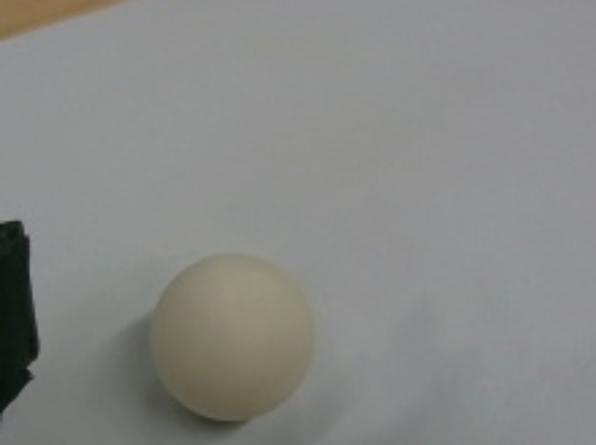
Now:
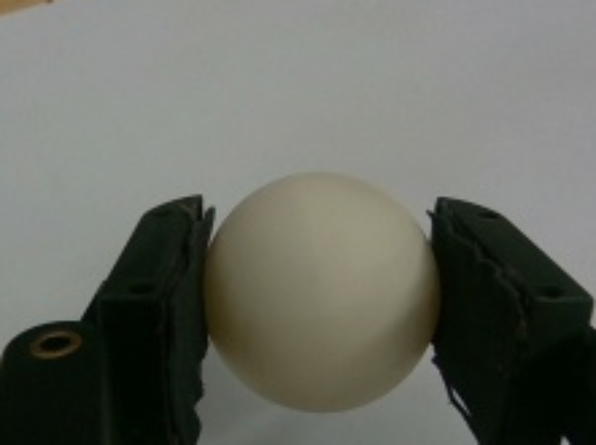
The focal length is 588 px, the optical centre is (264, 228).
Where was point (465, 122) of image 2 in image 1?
[393, 133]
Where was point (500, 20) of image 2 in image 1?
[419, 40]
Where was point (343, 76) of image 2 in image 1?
[279, 98]
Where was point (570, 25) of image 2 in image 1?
[482, 42]
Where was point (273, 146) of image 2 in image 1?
[217, 165]
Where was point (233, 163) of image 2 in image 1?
[180, 181]
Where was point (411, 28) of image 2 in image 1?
[339, 51]
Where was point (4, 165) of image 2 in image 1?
out of view
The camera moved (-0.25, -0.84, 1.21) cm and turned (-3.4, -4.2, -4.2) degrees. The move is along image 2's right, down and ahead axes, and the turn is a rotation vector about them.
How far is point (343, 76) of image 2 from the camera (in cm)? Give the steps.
Match in image 1: (279, 98)
Lens distortion: small
Without the rotation = (279, 98) rotated by (3.4, 4.2, 4.2) degrees = (334, 63)
Disparity in y = 63 - 76 = -13 px
Pixels from centre = 63 - 228 = -165 px
Depth = (focal length · move down - pixels from centre · move ahead) / disparity = (588 · (-0.84) - (-165) · 1.21) / (-13) = (-493.92 - (-199.65)) / (-13) = -294.27 / (-13) = 22.6 cm
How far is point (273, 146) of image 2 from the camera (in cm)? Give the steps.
Match in image 1: (217, 165)
Lens distortion: small
Without the rotation = (217, 165) rotated by (3.4, 4.2, 4.2) degrees = (266, 128)
Disparity in y = 128 - 146 = -18 px
Pixels from centre = 128 - 228 = -100 px
Depth = (focal length · move down - pixels from centre · move ahead) / disparity = (588 · (-0.84) - (-100) · 1.21) / (-18) = (-493.92 - (-121)) / (-18) = -372.92 / (-18) = 20.7 cm
